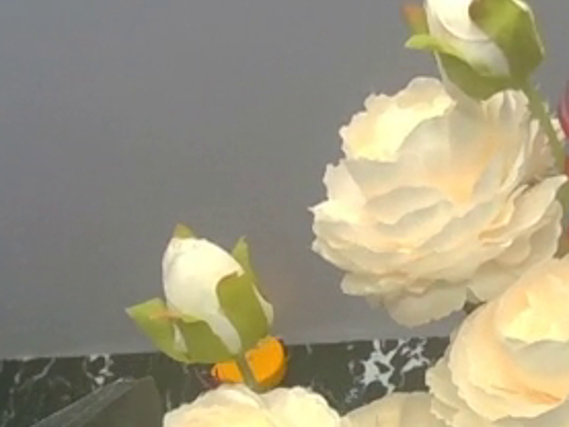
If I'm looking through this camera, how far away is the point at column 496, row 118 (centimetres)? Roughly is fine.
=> Roughly 21 centimetres.
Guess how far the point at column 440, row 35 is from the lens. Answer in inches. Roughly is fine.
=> The camera is 8 inches from the point at column 440, row 35.
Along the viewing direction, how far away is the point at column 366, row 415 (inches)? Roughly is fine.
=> Somewhere near 10 inches.
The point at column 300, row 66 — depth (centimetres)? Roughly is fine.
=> The point at column 300, row 66 sits about 62 centimetres away.
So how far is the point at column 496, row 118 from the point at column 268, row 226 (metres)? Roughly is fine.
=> About 0.52 metres, straight-line.
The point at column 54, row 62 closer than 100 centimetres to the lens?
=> yes
